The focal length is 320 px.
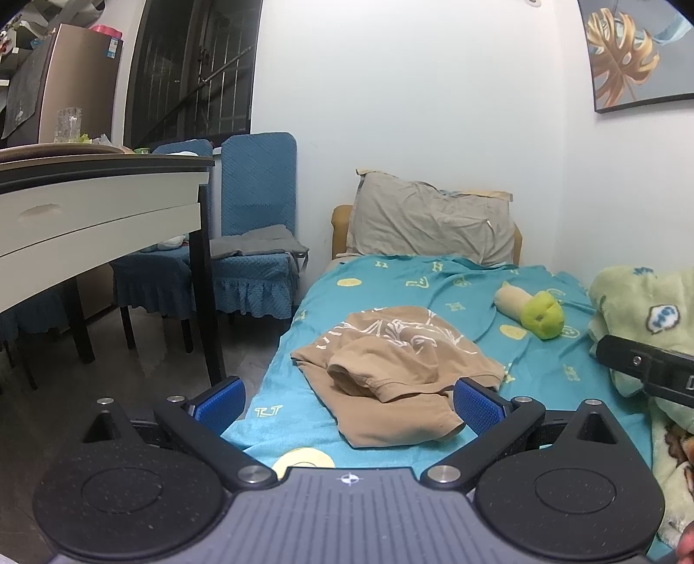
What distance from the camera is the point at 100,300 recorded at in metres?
1.452

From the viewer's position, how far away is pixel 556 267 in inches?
54.35

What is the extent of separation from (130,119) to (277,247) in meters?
1.449

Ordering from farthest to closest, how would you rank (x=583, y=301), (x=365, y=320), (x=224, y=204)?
1. (x=224, y=204)
2. (x=583, y=301)
3. (x=365, y=320)

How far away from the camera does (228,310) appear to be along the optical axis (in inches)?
46.41

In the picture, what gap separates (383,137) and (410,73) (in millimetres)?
347

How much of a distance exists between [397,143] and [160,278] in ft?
3.758

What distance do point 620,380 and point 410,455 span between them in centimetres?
41.3

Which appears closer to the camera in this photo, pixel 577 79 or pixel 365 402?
pixel 365 402

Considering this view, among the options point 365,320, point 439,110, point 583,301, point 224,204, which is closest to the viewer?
point 365,320

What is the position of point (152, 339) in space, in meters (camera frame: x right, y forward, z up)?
(-0.939, 1.332, -0.170)

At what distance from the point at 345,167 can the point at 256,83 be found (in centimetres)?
63.3

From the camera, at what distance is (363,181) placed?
1.248 m

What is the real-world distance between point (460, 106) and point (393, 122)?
0.325m

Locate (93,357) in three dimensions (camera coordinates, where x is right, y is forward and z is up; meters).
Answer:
(-1.156, 1.104, -0.243)

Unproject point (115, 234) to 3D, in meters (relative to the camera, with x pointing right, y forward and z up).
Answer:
(-0.437, 0.478, 0.129)

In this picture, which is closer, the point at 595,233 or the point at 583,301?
the point at 583,301

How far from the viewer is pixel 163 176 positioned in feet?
1.905

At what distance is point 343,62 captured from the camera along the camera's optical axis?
1181 mm

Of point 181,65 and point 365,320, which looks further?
point 181,65

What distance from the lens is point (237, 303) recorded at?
1.169 metres

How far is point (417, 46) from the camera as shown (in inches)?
43.97

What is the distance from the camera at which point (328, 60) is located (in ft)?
3.882
